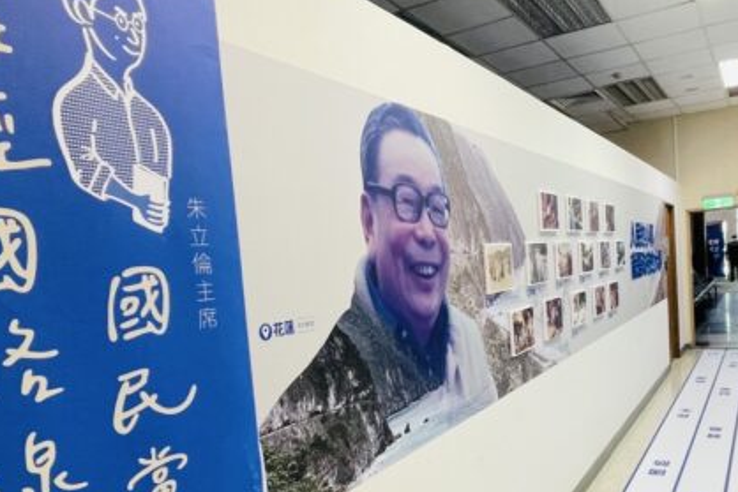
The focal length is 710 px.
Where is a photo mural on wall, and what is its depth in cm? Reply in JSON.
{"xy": [440, 293], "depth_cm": 213.3}
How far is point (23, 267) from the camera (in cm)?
107.3
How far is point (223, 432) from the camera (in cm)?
132.2
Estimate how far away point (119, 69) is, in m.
1.180
